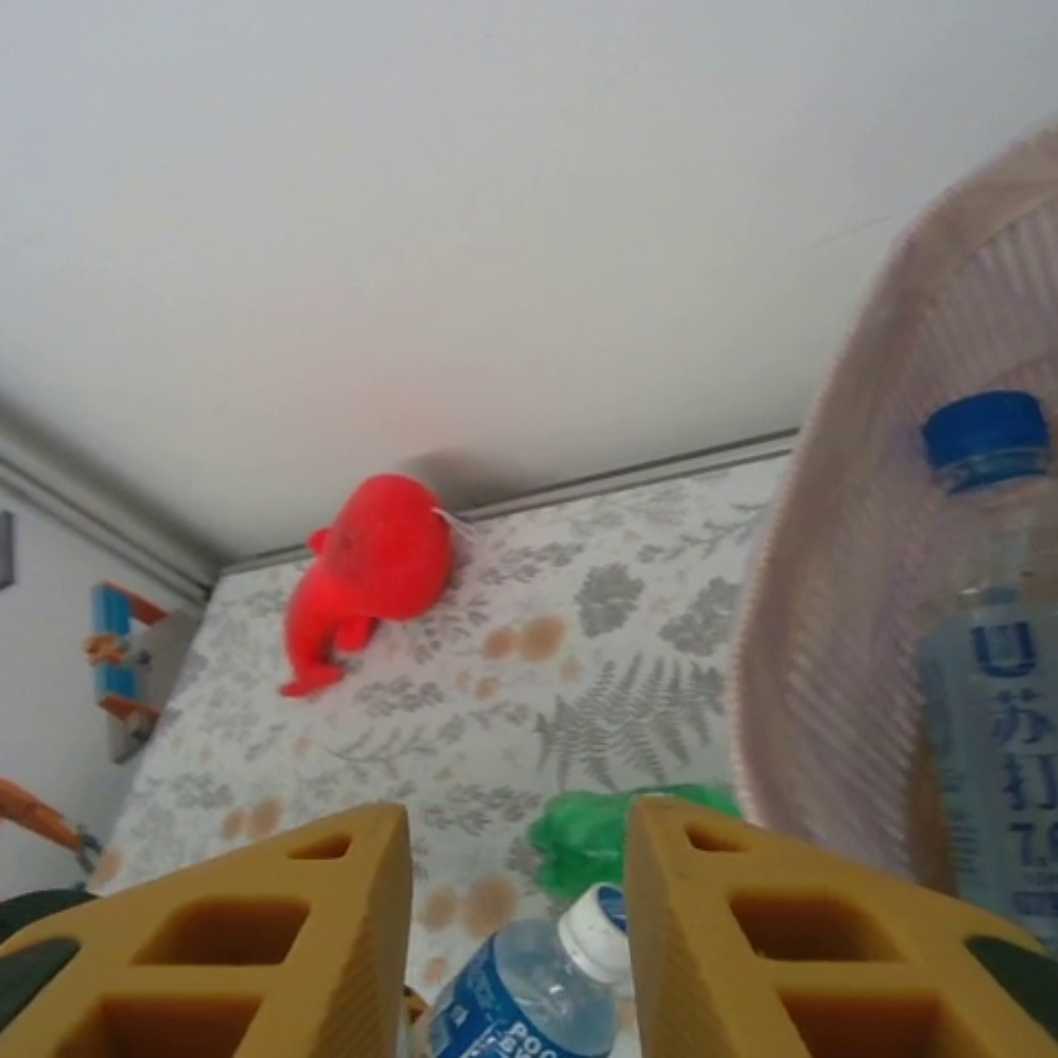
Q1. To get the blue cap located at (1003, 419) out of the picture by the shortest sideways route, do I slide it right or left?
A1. right

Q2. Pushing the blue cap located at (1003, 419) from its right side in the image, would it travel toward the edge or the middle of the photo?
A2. the middle

